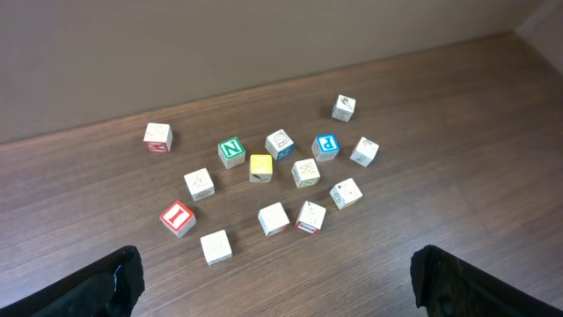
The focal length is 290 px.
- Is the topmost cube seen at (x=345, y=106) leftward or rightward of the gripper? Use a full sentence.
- With respect to the fingers, the topmost cube seen at (x=345, y=106) is located on the right.
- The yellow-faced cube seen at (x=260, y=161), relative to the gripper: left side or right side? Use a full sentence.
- To reach the yellow-faced cube seen at (x=260, y=161), the hand has to go left.
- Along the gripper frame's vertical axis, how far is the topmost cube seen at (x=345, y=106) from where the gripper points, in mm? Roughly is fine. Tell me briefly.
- Go 59 millimeters down.
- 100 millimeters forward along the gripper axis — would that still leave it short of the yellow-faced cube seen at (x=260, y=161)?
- Yes
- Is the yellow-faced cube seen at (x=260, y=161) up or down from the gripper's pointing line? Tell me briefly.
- Move the gripper down.
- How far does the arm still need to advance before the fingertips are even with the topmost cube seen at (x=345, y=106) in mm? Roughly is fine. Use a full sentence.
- Along the gripper's pointing direction, the topmost cube seen at (x=345, y=106) lies ahead of the fingertips by 400 millimeters.
